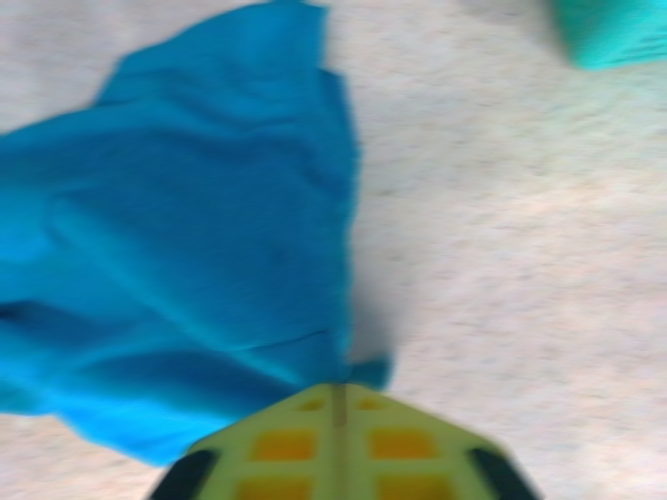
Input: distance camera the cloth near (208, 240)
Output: 23.8 cm
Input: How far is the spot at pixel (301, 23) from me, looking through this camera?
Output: 28.5 cm
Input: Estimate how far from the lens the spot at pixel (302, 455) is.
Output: 7.1 cm
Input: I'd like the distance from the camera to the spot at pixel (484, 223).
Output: 26.2 cm
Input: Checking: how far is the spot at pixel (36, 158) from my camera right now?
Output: 26.5 cm
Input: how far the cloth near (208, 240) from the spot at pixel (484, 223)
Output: 17.1 cm
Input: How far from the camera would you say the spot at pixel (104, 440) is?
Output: 24.7 cm
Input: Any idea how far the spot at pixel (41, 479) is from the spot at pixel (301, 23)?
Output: 34.9 cm
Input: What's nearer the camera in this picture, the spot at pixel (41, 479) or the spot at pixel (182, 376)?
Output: the spot at pixel (182, 376)
